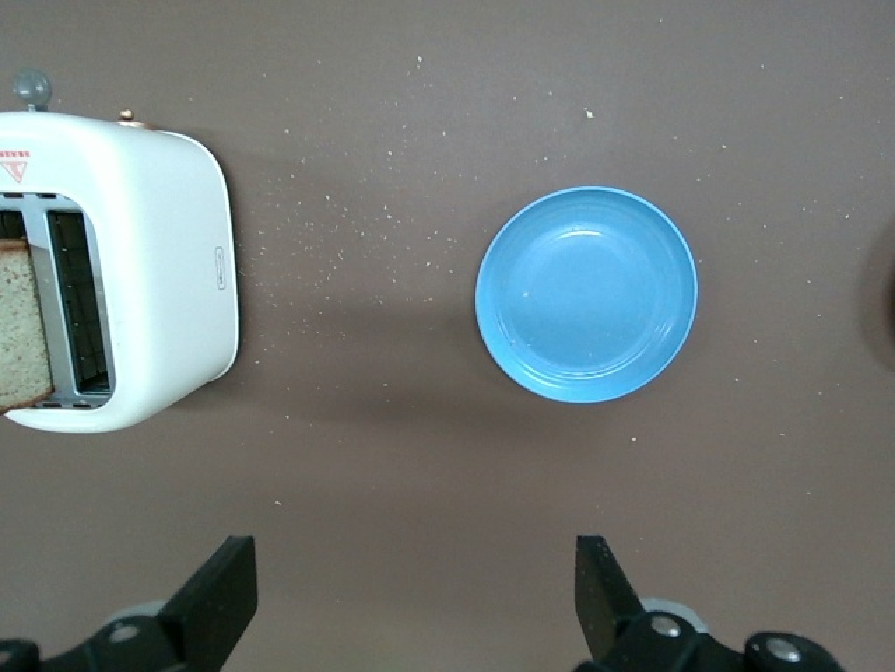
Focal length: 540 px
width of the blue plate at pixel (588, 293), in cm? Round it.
20 centimetres.
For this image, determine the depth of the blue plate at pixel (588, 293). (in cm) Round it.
50 centimetres.
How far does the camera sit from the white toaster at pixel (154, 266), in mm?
379 millimetres.
